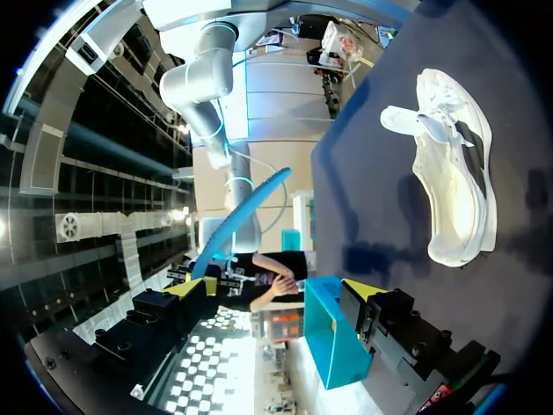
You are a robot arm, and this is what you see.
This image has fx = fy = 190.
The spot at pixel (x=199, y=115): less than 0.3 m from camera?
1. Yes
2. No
2
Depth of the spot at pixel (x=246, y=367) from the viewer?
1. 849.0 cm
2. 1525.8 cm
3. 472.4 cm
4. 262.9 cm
3
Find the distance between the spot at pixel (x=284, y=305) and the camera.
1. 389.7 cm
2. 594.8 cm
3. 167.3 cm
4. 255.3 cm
4
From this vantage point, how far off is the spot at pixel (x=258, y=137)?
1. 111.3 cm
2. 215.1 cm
2
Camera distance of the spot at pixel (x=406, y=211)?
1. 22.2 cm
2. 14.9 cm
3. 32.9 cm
3
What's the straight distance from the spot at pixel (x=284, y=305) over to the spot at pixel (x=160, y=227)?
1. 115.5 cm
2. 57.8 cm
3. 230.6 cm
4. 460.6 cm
4
